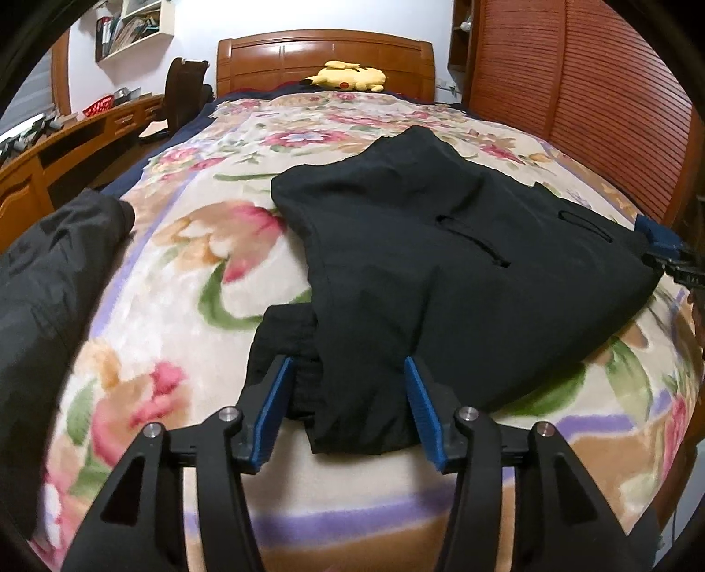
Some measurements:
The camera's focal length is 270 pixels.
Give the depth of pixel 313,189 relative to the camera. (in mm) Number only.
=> 248
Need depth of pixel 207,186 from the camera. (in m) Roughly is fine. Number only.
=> 0.34
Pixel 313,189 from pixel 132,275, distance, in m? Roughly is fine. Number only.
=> 0.20
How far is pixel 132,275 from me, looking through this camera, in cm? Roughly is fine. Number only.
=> 20
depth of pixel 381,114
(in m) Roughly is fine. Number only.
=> 0.97
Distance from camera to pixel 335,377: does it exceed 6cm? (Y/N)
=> Y
